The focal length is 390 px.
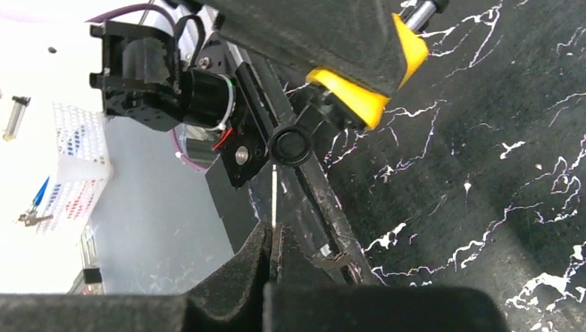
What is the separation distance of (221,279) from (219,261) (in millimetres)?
371

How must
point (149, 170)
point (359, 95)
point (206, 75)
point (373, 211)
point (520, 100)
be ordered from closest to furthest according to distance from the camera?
point (359, 95) < point (520, 100) < point (373, 211) < point (206, 75) < point (149, 170)

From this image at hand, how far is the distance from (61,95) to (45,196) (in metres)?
0.375

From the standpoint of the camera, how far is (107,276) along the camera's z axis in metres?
0.679

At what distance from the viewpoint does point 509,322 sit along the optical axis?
22.6cm

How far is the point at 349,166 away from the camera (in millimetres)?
324

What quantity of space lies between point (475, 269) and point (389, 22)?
0.184 metres

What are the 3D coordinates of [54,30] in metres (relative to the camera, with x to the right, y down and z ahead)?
(-0.198, -0.112, 0.325)

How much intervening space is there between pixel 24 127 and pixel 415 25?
4.269 feet

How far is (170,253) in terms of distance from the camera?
0.527 m

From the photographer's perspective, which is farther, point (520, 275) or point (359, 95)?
point (520, 275)

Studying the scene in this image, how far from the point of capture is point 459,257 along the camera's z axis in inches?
9.92

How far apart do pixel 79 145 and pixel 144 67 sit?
0.420 m

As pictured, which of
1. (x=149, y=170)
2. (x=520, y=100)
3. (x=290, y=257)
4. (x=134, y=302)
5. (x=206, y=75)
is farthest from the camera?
(x=149, y=170)

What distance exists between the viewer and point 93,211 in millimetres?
752

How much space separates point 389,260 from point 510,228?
0.290ft

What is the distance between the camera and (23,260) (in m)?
1.108

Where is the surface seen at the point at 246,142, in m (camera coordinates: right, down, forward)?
(-0.050, -0.025, 0.421)

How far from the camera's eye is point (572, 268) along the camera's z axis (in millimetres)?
208

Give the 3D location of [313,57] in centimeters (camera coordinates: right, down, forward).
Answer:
(0.7, -3.5, 12.7)

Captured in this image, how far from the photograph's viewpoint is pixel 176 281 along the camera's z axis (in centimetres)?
50.6

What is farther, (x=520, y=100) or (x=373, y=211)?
(x=373, y=211)

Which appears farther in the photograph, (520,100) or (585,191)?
(520,100)
